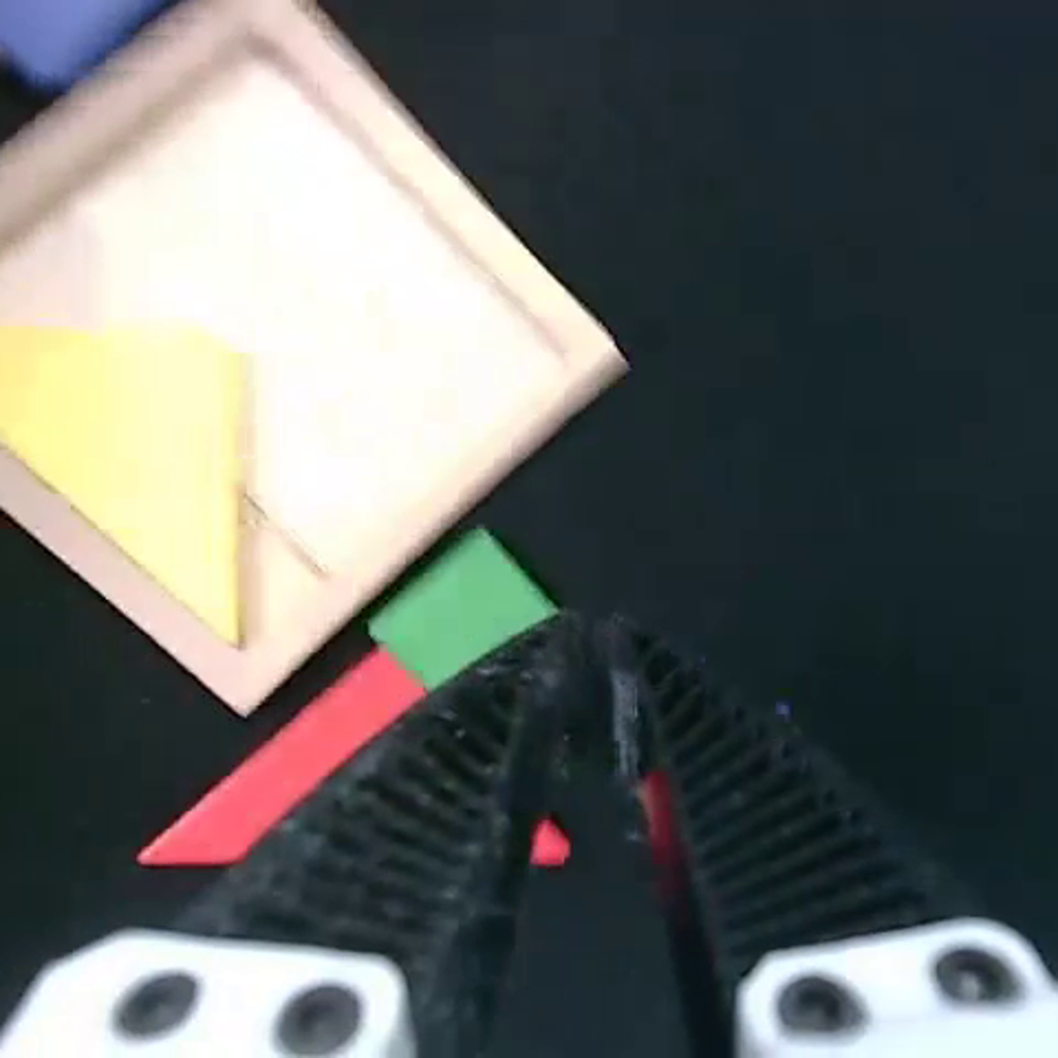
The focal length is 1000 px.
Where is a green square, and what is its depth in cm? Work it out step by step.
Pixel: (463, 605)
Edge pixels: (403, 667), (519, 565)
Size in pixels = sqrt((519 - 403)**2 + (667 - 565)**2) = 154 px
True size ~ 3.6 cm
Depth = focal length * true size / size in pixels = 1000 * 3.6 / 154 = 23.4 cm
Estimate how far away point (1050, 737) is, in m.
0.290
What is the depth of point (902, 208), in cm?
27.8
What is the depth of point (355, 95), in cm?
23.3
